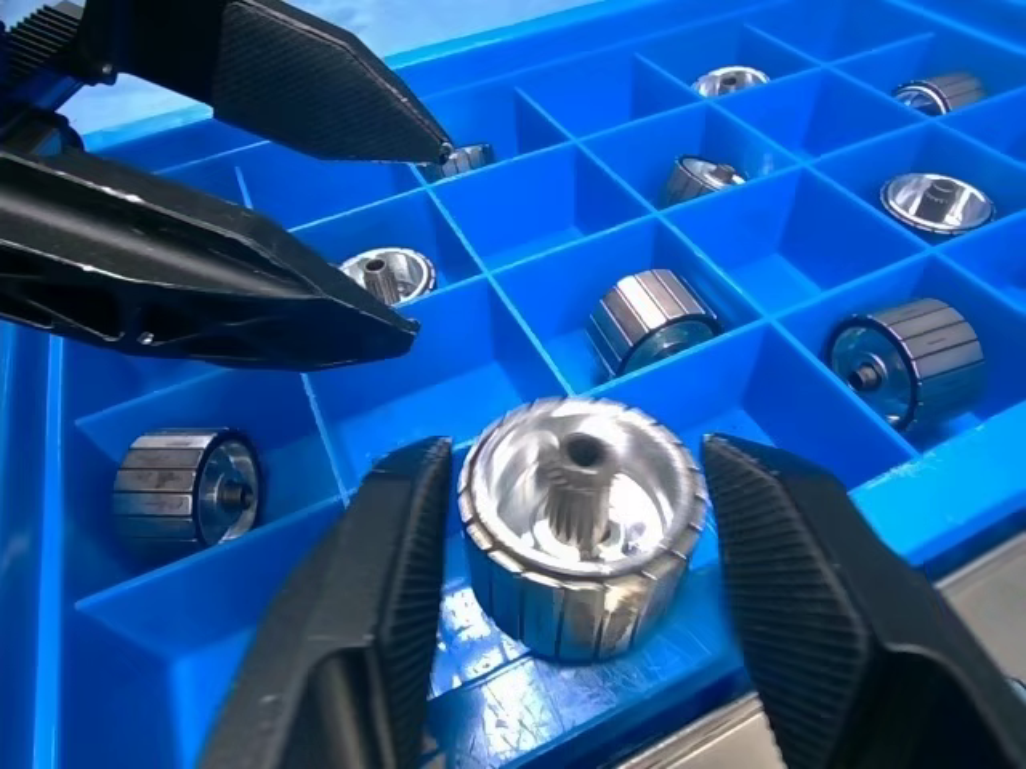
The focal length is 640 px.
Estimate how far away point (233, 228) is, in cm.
9.0
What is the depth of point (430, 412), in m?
0.178
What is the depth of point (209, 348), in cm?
9.5
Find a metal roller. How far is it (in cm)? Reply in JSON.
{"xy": [582, 495], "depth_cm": 9.3}
